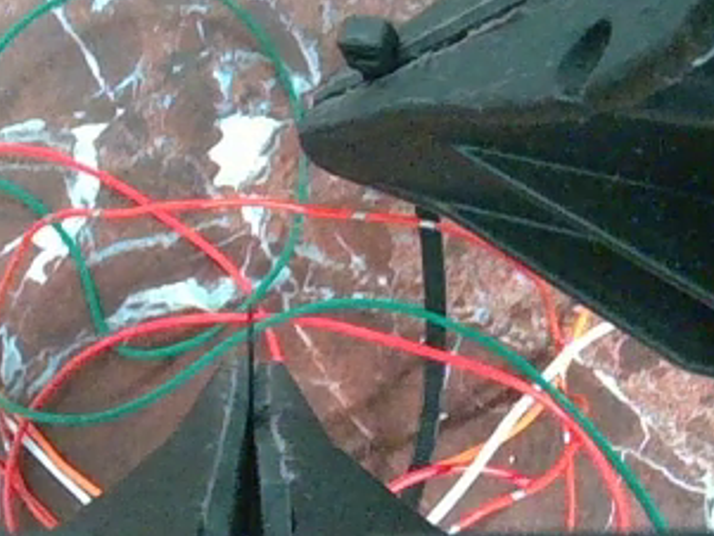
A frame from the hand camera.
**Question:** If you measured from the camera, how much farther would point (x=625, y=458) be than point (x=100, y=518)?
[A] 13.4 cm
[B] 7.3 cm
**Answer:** A

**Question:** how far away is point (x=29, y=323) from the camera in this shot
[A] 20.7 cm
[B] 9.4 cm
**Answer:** A

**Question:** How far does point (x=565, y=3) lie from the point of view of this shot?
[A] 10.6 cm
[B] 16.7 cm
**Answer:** A

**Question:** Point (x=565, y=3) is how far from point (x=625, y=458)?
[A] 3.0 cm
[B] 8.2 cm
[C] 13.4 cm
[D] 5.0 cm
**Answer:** C

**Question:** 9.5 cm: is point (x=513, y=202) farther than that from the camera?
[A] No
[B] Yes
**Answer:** B

